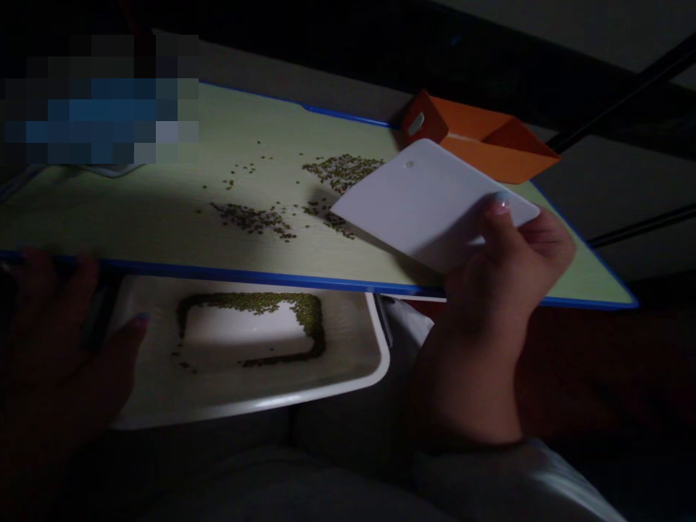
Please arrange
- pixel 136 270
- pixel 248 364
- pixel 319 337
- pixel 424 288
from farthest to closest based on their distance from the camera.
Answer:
1. pixel 319 337
2. pixel 248 364
3. pixel 424 288
4. pixel 136 270

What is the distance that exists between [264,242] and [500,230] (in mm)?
178

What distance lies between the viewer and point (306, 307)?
33.3 centimetres

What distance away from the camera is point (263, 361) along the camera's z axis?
0.897 ft

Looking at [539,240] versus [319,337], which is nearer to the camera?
[539,240]

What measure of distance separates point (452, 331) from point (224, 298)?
10.38 inches

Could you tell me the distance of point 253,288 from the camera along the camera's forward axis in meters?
0.311

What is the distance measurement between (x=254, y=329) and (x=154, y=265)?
0.176 m

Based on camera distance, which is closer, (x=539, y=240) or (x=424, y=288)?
(x=539, y=240)

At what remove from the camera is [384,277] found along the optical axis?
0.707ft

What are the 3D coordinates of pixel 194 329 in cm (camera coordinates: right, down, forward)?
(-18.7, 11.2, 25.5)

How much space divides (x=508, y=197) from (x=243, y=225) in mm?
204

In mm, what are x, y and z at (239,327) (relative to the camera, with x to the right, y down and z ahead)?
(-140, 115, 278)

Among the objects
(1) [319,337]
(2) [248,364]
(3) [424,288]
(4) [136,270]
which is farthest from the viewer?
(1) [319,337]

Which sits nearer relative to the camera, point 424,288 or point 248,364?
point 424,288

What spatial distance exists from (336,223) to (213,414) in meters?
0.236

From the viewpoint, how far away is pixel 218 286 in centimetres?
29.0

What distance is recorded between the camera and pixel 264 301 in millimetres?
310

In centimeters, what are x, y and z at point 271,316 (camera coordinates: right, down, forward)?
(-10.6, 10.3, 30.5)

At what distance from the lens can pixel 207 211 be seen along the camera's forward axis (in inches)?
7.73

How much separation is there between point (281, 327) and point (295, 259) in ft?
0.549

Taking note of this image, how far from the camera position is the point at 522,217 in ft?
0.578

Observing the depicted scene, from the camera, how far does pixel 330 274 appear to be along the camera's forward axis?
0.659ft
